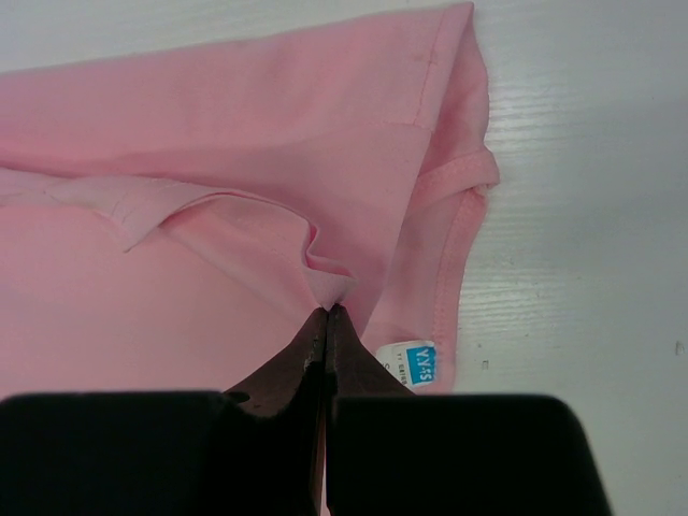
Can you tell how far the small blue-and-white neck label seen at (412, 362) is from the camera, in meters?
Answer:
Approx. 0.212 m
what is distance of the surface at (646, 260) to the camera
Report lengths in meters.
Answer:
Approx. 0.198 m
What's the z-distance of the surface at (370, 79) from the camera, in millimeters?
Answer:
Approx. 186 mm
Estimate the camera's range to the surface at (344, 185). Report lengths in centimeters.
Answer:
Approx. 19.7 cm
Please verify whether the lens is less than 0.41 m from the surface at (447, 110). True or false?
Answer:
True
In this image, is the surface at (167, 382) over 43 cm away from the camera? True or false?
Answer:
False
